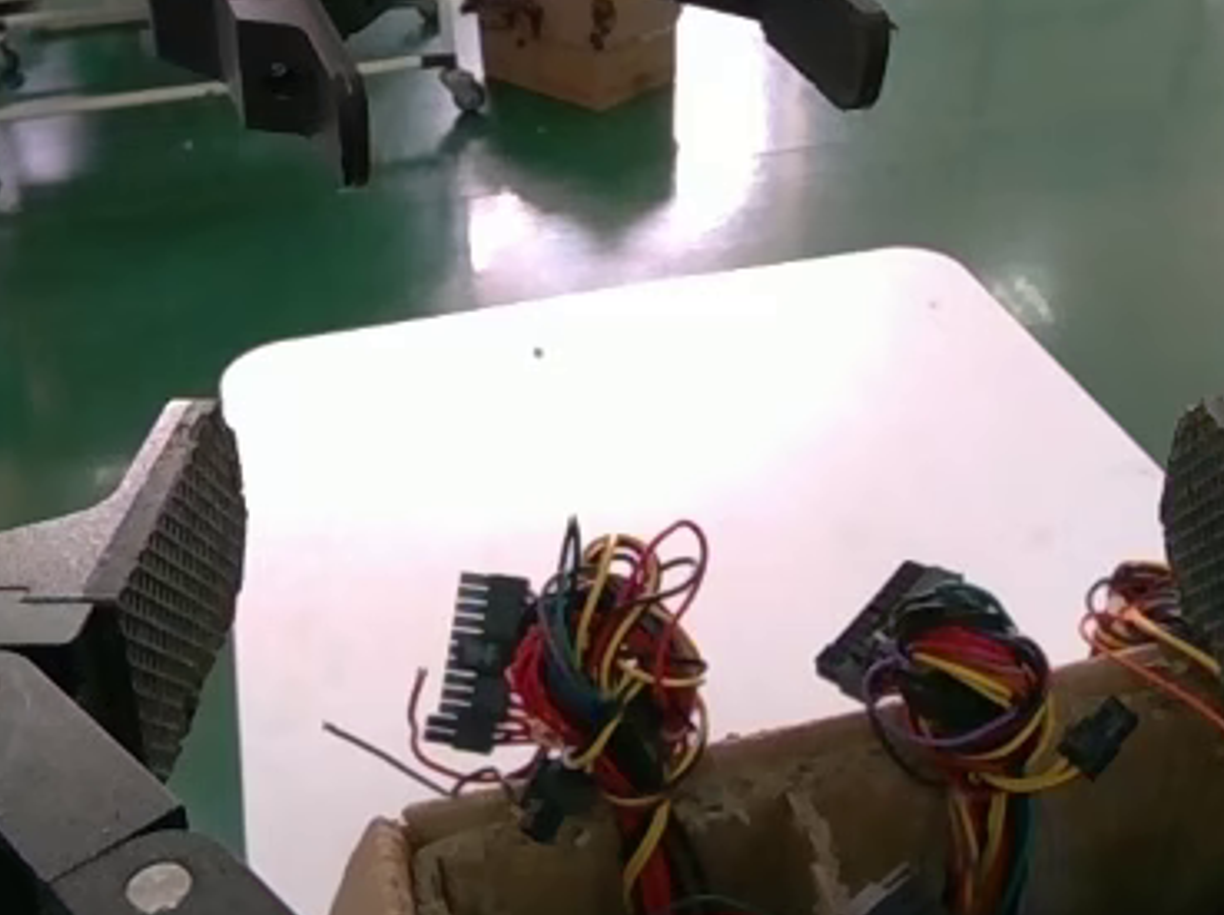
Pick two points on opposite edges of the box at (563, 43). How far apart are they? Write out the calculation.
True span: about 38.8 cm
Opposite edges: (480, 39), (676, 49)
Span in the image = sqrt((676 - 480)^2 + (49 - 39)^2) = 196 px
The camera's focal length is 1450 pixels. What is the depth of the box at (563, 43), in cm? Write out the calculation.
Depth = focal length * true span / span in the image = 1450 * 38.8 / 196 = 287.0 cm
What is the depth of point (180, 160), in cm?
271.9
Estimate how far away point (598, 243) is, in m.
2.376
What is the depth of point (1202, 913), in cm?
45.9
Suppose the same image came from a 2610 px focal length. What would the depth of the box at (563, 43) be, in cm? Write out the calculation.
Depth = focal length * true span / span in the image = 2610 * 38.8 / 196 = 516.7 cm
